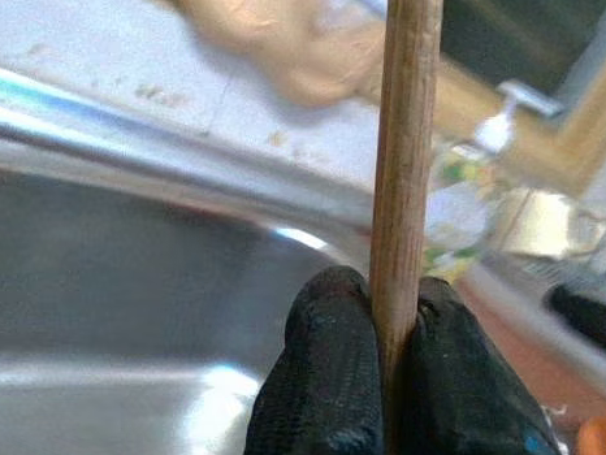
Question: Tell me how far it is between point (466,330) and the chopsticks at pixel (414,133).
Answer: 3.0 cm

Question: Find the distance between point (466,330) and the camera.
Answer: 7.5 cm

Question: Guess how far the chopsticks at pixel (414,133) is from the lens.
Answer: 7.9 cm

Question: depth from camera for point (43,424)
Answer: 34.1 cm

